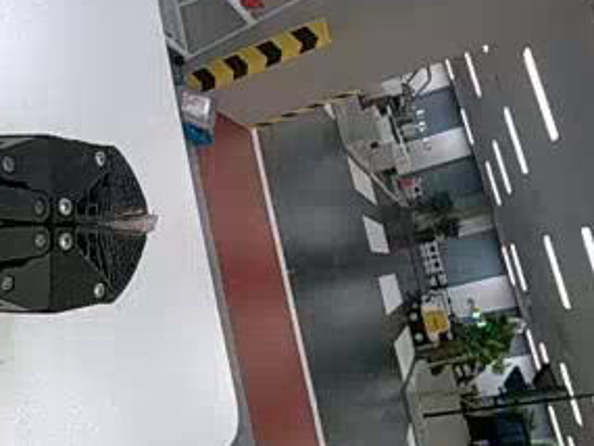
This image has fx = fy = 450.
[request] How far does point (578, 1) sit from point (167, 69) in cm?
[reply] Approximately 260.7 cm.
[request] Which is more close to camera, point (288, 130) or point (67, 384)?
[reply] Point (67, 384).
[request] Please tell me whether point (109, 101) or point (228, 13) is farther from the camera.
[reply] Point (228, 13).
[request] I want to know how far point (136, 21) is from the camera. (Unit: cm)
[reply] Approximately 51.8 cm.
